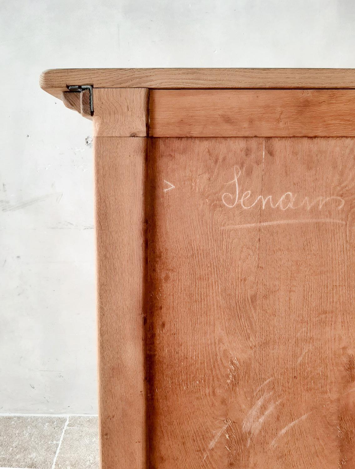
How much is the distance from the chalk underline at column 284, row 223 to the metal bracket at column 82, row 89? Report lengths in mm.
339 mm.
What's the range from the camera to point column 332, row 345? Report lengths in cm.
53.3 cm.
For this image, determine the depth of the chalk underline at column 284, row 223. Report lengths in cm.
51.9 cm.
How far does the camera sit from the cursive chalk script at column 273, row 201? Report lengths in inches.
20.3 in.
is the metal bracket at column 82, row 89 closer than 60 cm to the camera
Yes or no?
Yes.
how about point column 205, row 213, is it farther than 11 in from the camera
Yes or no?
Yes.
